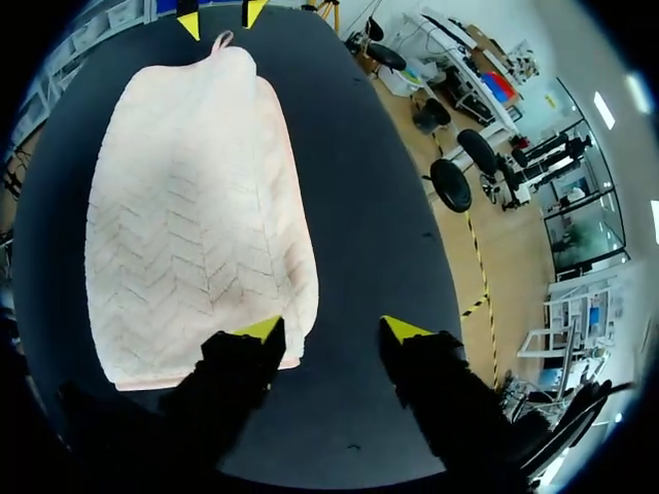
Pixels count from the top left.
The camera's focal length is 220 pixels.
the spot at pixel column 303, row 253 observed depth	18.6 cm
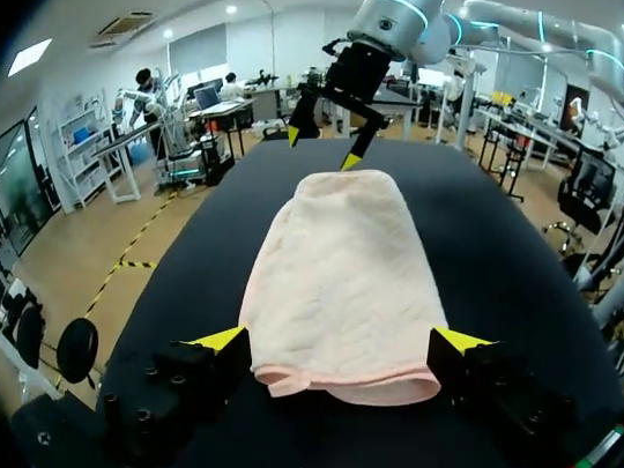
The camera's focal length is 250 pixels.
the spot at pixel column 239, row 398 observed depth	18.3 cm
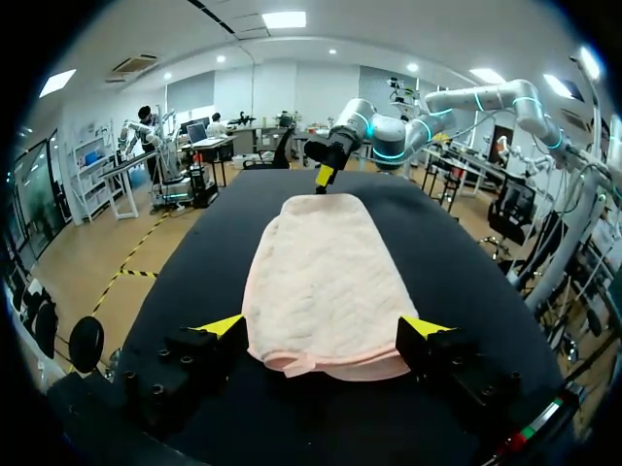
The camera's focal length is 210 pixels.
the spot at pixel column 306, row 254 observed depth	30.7 cm
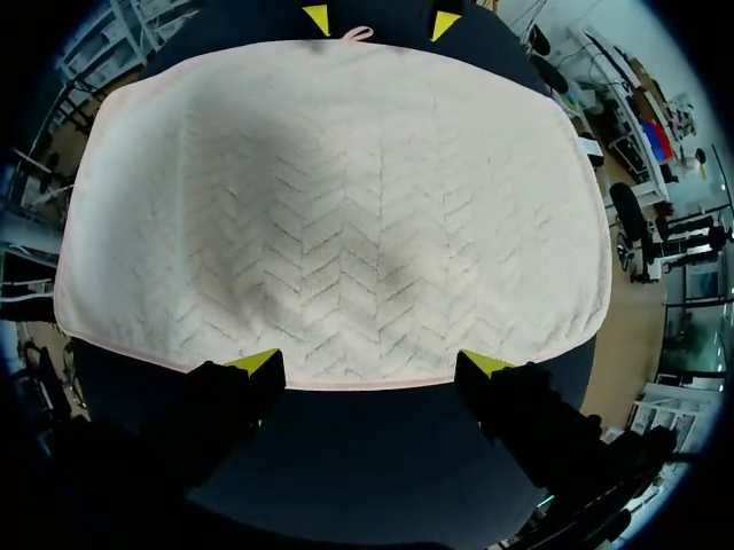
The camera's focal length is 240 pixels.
the spot at pixel column 554, row 272 observed depth	18.8 cm
